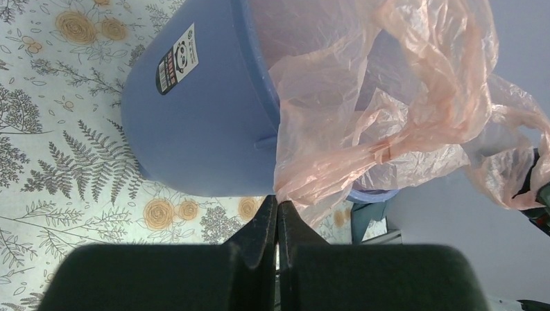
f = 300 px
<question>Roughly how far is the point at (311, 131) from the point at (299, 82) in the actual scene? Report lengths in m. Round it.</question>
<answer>0.03 meters</answer>
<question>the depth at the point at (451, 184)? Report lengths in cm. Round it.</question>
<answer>78 centimeters</answer>
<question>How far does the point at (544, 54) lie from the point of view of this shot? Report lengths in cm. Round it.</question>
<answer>65 centimeters</answer>
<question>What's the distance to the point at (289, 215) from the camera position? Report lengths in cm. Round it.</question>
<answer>11 centimeters</answer>
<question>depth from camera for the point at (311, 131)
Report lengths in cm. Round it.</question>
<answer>16 centimeters</answer>
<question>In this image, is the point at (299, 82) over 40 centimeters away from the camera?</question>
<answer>No</answer>
